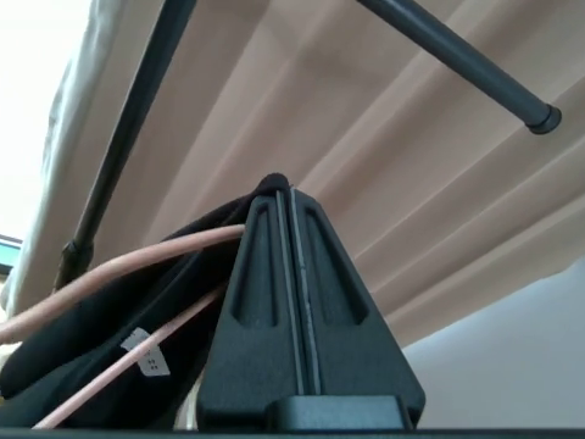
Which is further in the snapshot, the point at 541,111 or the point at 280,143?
the point at 280,143

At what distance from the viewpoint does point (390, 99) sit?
549mm

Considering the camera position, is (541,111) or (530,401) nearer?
(541,111)

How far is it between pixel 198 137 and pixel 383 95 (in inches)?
10.58

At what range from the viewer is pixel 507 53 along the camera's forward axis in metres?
0.484

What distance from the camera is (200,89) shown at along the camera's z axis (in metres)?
0.512

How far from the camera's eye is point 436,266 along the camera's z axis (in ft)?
2.907

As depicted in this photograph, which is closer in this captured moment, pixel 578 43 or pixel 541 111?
pixel 541 111

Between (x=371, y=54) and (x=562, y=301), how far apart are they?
79.9cm

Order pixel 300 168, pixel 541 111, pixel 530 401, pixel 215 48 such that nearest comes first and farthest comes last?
pixel 541 111 → pixel 215 48 → pixel 300 168 → pixel 530 401

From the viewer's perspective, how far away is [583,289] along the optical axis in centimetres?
94.0

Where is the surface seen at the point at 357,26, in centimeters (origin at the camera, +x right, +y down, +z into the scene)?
(7.6, -22.7, 46.9)

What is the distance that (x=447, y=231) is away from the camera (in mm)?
784

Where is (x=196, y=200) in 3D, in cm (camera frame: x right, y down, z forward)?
(-17.0, -3.4, 68.8)

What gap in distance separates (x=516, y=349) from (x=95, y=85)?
105.3 cm

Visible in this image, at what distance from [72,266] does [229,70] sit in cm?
30.6

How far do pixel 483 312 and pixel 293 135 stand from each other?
78.6 cm

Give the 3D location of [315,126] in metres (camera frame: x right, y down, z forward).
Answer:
(0.032, -0.136, 0.581)

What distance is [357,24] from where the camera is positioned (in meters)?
0.467

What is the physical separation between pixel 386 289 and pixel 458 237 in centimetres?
22.1

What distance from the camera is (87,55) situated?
447mm

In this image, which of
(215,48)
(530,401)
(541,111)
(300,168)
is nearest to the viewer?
(541,111)

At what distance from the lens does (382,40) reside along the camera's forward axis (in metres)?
0.483
